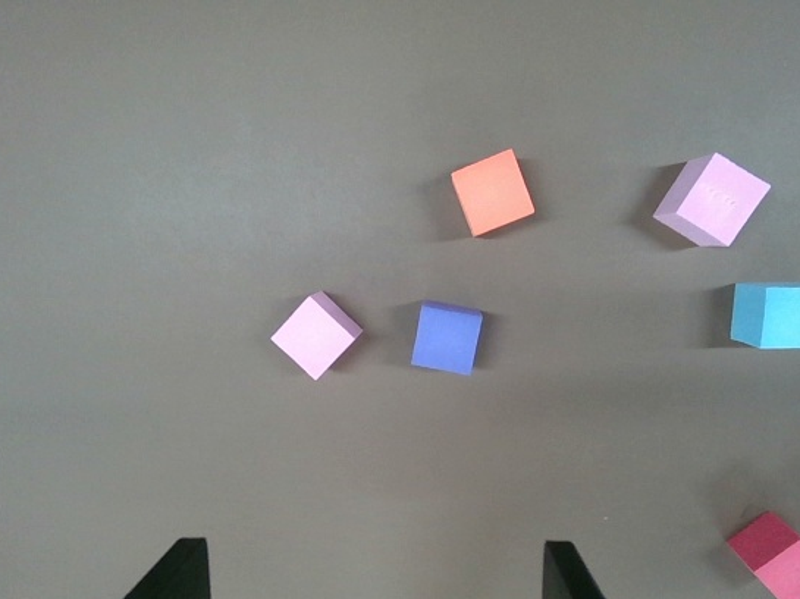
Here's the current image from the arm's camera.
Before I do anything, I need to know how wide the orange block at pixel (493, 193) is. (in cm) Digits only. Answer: 6.4
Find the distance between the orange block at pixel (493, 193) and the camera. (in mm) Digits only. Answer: 526
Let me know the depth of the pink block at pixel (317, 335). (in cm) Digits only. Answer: 56.3
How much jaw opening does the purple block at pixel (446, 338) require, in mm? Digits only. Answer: 63
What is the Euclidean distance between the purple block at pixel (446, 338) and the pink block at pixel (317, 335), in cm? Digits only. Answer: 12.7
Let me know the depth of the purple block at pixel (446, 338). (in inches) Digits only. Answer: 21.9
